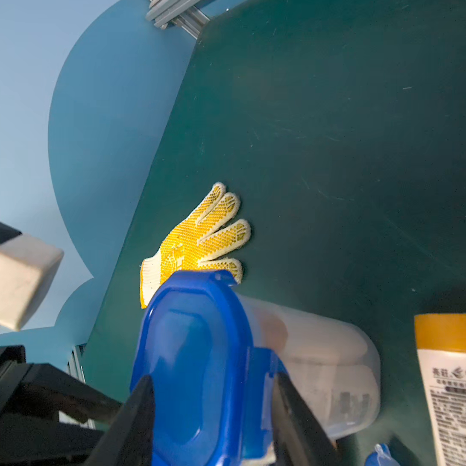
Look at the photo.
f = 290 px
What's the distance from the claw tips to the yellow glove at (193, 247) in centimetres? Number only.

30.1

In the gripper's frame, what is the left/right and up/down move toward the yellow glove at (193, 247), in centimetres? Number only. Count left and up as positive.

(2.0, -10.7)

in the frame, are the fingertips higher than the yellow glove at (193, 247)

no

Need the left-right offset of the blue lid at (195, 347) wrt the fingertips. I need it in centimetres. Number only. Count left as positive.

0.5

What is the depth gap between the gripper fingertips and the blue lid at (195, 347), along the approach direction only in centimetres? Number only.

2.5

